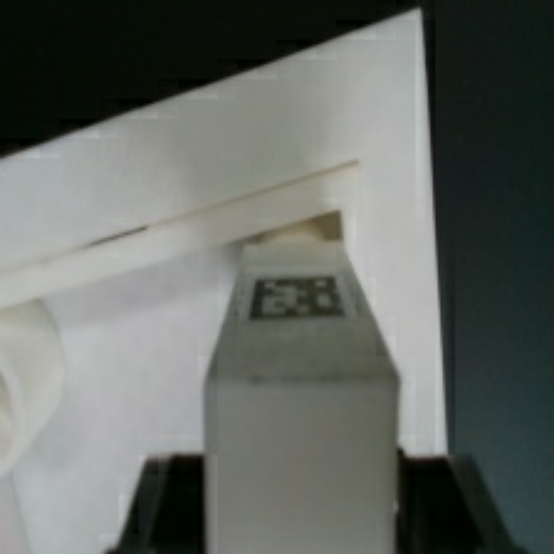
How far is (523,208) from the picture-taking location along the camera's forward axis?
142 millimetres

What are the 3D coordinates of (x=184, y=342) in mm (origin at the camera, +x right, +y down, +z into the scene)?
(-39, 16, 159)

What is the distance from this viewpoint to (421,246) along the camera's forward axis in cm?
12.0

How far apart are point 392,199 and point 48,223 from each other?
0.359ft

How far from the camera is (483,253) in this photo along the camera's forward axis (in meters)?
0.15

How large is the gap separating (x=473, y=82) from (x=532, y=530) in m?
0.11

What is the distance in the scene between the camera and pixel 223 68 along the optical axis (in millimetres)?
142

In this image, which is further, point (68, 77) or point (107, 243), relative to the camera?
point (68, 77)

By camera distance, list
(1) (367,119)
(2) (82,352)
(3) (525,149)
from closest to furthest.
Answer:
(1) (367,119), (3) (525,149), (2) (82,352)

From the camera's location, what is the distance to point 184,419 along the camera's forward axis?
164mm

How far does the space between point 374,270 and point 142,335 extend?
0.10 m

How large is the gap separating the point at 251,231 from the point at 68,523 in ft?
0.41

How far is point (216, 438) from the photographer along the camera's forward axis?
60mm

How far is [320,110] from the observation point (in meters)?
0.12

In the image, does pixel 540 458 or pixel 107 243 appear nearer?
pixel 107 243

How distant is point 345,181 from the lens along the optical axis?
0.12m

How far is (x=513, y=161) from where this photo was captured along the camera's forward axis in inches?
5.52

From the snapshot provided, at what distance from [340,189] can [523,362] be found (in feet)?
0.29

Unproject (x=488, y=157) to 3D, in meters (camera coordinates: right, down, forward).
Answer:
(0.074, -0.023, 0.141)

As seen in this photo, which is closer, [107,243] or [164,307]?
[107,243]

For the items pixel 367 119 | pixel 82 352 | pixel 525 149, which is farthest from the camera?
pixel 82 352

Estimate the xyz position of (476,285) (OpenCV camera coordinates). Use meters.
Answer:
(0.074, 0.003, 0.148)

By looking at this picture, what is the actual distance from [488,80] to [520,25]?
0.01m
